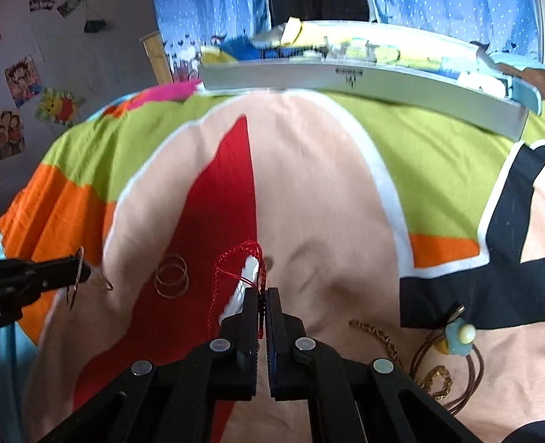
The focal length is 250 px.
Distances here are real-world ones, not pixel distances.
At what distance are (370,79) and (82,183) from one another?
396 millimetres

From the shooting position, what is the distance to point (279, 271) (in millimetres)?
179

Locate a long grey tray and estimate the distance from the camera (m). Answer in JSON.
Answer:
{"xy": [366, 84], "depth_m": 0.180}

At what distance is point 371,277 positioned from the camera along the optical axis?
15.4cm

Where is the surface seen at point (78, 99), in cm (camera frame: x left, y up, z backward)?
(157.8, 103.5, -142.9)

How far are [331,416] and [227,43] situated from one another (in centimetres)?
39.1

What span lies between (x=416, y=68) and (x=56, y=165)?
607mm

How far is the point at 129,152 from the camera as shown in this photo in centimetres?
29.2

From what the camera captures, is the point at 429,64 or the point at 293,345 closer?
the point at 293,345

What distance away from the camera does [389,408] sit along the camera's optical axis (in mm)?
44

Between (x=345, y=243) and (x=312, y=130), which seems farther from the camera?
(x=312, y=130)

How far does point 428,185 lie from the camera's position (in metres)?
0.146

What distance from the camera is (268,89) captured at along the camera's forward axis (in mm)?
239

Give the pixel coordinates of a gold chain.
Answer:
(380,339)

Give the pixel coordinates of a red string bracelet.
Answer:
(241, 253)

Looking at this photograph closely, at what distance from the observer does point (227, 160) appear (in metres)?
0.218

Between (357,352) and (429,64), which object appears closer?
(357,352)

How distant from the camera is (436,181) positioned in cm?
14.6

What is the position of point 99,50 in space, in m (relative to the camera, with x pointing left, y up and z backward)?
(1.451, 1.502, -1.402)

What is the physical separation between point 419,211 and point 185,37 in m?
1.305
